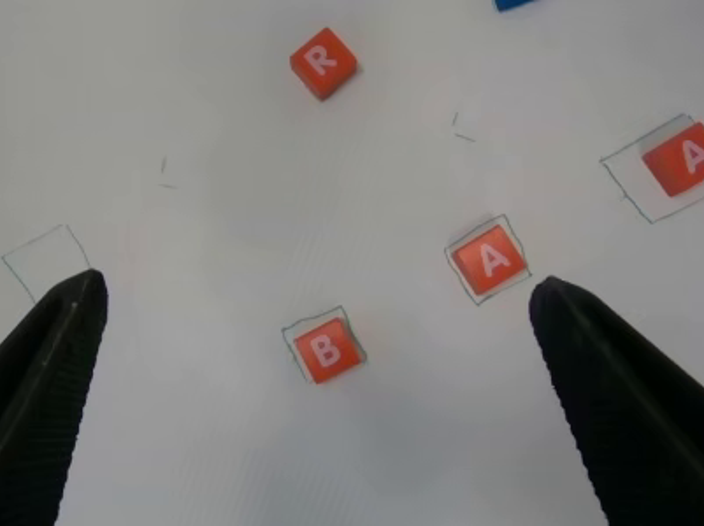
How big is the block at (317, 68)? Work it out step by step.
Physical size ~ 3.3 cm
Endpoints: (302, 82), (345, 45)
Size in the image = sqrt((345 - 302)**2 + (82 - 45)**2) = 57 px
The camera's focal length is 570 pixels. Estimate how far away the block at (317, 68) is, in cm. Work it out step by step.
Distance = focal length * physical size / size in the image = 570 * 3.3 / 57 = 33.0 cm
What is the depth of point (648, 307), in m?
0.327
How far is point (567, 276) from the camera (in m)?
0.333
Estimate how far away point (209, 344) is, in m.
0.353
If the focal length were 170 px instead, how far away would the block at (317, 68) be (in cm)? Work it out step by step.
Distance = focal length * physical size / size in the image = 170 * 3.3 / 57 = 9.8 cm
